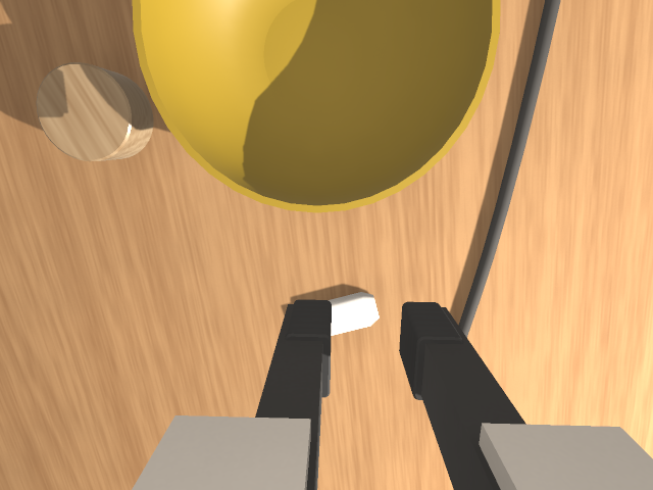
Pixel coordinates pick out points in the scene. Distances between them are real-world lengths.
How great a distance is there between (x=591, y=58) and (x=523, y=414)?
8.12 inches

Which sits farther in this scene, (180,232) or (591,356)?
(591,356)

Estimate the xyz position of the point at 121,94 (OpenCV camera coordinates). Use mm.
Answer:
(-91, -67, 172)

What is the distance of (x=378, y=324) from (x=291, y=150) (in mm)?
111

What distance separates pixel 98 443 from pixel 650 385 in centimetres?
35.0

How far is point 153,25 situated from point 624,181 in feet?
0.782

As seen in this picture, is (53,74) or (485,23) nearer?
(485,23)

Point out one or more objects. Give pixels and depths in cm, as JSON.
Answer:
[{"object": "cylinder", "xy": [94, 112], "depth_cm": 17.4}, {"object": "bowl", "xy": [316, 90], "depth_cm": 19.1}, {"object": "plug", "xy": [353, 312], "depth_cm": 21.6}]

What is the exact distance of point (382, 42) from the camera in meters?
0.184

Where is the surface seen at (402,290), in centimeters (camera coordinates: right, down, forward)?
(4.4, 2.6, 22.3)

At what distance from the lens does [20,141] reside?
0.201 metres

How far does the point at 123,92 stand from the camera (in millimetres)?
172

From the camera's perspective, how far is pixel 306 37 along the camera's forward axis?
0.184 meters

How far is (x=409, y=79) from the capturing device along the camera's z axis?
183mm

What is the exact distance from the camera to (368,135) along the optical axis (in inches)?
7.49

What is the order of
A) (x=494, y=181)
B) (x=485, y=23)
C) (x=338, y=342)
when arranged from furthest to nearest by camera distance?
(x=338, y=342)
(x=494, y=181)
(x=485, y=23)

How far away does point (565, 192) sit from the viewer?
0.682 feet

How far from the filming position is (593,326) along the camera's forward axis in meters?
0.229
